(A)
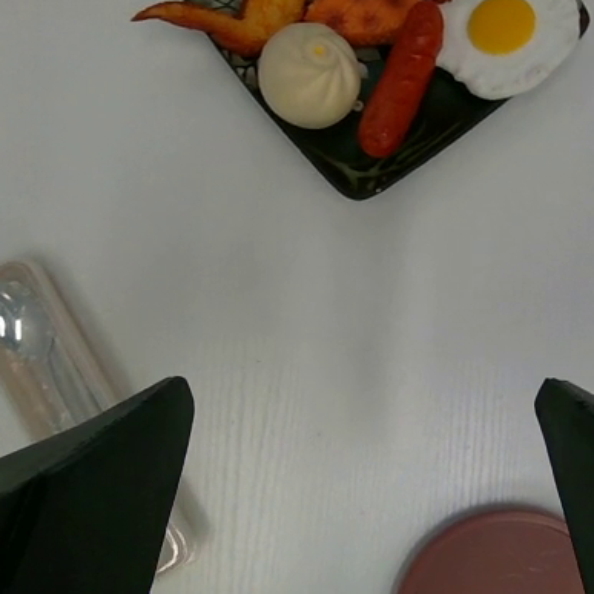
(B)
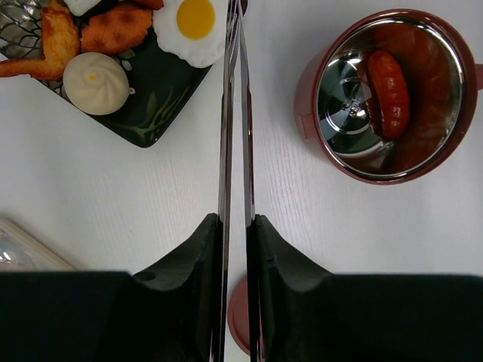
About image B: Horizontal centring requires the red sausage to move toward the left.
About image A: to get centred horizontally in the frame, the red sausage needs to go left.
